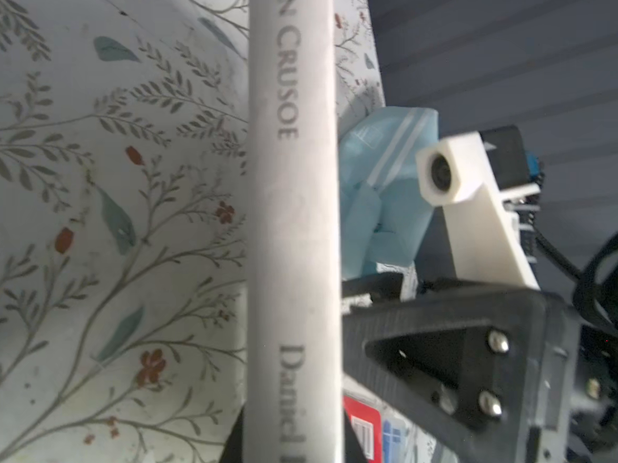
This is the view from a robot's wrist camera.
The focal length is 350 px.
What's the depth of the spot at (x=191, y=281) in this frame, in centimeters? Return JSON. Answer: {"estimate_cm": 19}
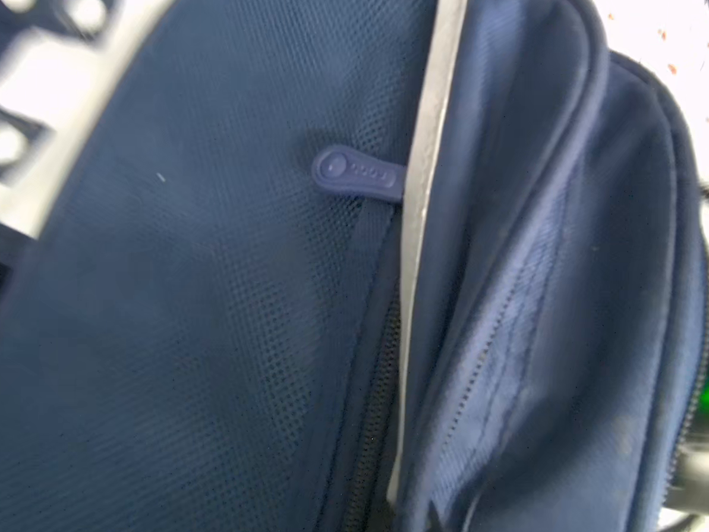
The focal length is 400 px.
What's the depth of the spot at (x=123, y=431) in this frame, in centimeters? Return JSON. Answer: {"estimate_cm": 11}
